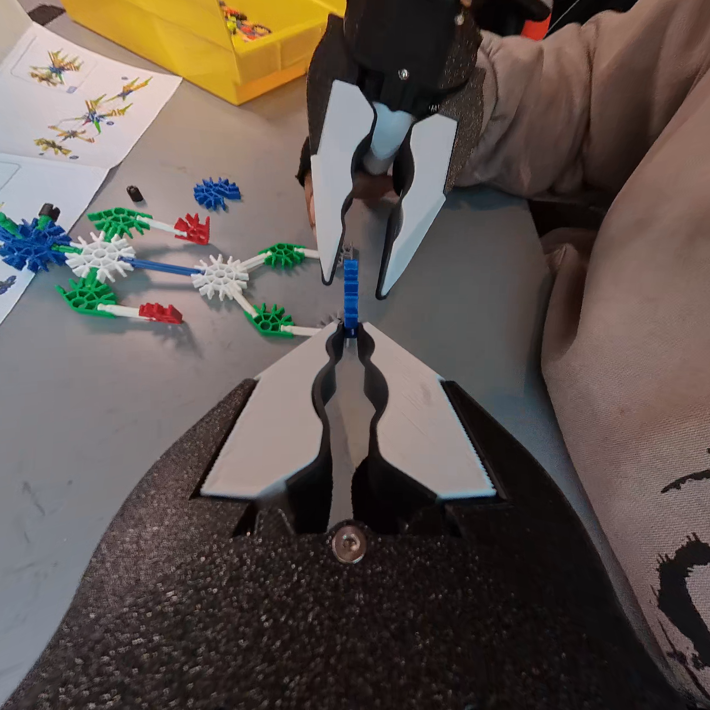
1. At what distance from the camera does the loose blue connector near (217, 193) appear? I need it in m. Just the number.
0.264
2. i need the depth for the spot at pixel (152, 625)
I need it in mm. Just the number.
43
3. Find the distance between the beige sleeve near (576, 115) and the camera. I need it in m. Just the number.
0.271
